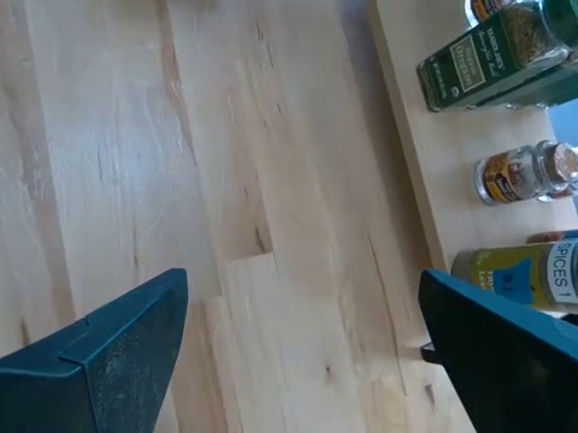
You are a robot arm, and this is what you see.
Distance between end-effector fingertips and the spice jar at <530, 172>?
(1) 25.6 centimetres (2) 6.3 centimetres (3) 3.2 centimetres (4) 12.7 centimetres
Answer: 1
